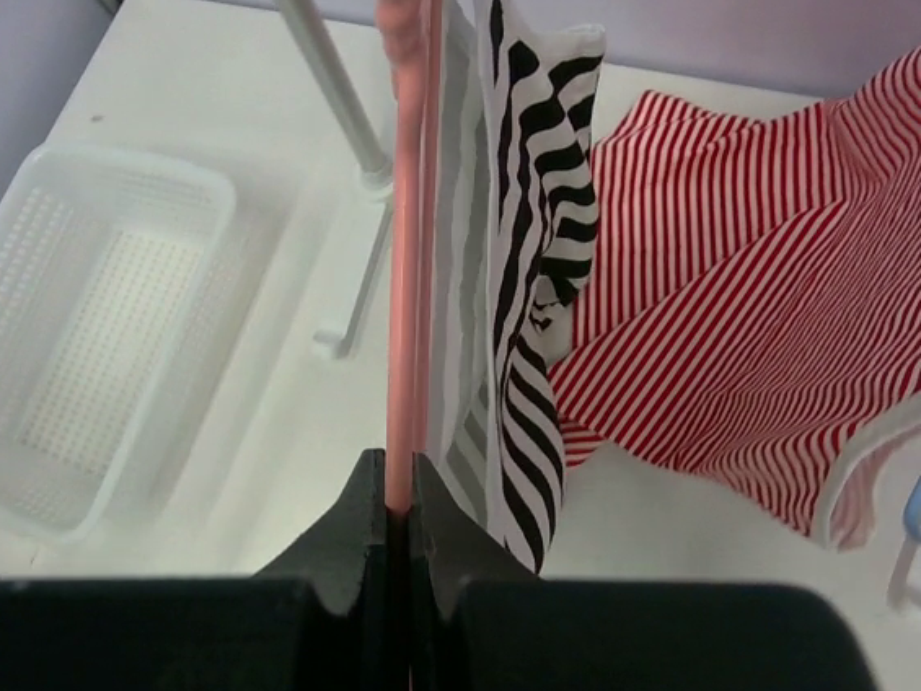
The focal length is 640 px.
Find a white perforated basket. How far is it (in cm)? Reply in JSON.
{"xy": [57, 391], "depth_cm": 67.5}
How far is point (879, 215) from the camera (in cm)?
41.7
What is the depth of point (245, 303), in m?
0.643
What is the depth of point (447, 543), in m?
0.089
